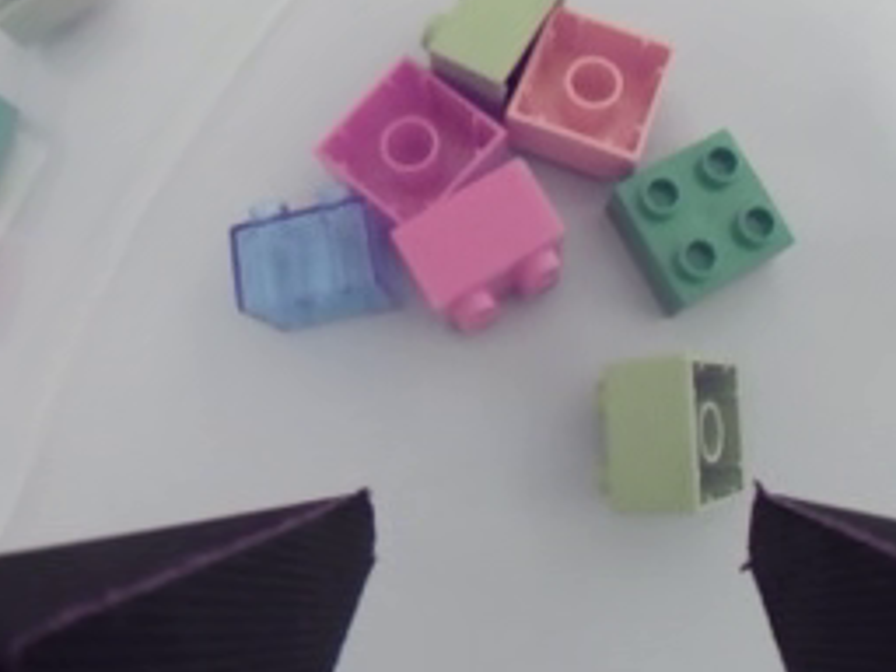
the green brick located at 698,218 est. width: 0.034 m.
the green brick located at 698,218 camera range: 0.177 m.
